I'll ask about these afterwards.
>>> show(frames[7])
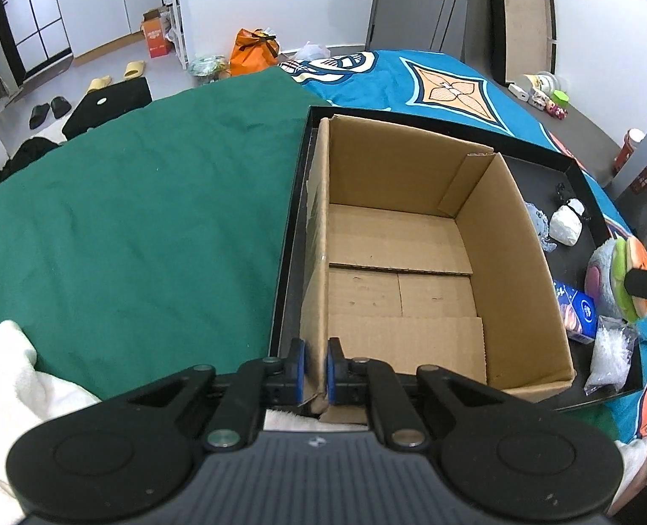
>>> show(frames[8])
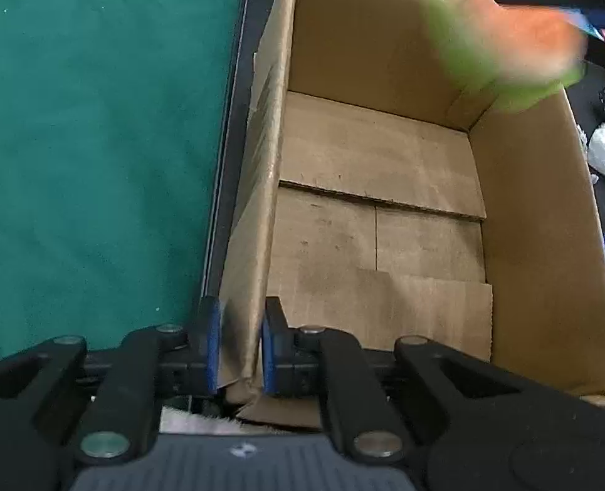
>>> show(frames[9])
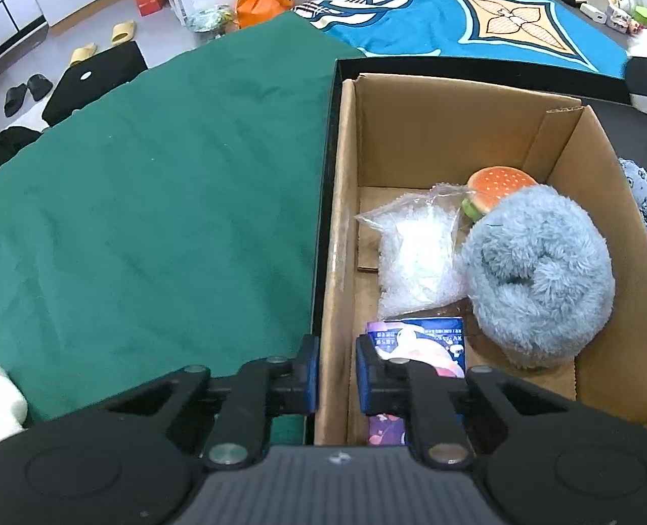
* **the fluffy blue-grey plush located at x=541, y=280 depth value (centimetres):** 14.5
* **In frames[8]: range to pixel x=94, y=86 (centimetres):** 25.2
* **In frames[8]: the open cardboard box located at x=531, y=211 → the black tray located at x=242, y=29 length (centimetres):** 21.5
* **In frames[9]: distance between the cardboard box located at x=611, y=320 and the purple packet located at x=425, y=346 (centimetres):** 10.4
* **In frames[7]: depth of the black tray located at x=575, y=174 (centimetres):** 34.9
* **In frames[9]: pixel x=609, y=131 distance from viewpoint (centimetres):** 27.8
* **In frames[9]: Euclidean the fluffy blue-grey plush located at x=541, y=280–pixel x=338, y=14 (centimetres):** 42.1
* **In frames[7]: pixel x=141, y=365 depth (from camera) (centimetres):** 21.4
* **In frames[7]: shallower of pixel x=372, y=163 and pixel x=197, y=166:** pixel x=372, y=163
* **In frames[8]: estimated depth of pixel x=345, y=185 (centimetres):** 25.3
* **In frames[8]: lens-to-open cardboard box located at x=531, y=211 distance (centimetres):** 22.7
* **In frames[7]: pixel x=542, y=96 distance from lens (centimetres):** 53.9
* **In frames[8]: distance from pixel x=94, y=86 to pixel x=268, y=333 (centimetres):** 21.5
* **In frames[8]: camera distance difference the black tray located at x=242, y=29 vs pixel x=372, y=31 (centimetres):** 6.0
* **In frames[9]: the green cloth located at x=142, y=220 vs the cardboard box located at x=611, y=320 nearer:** cardboard box
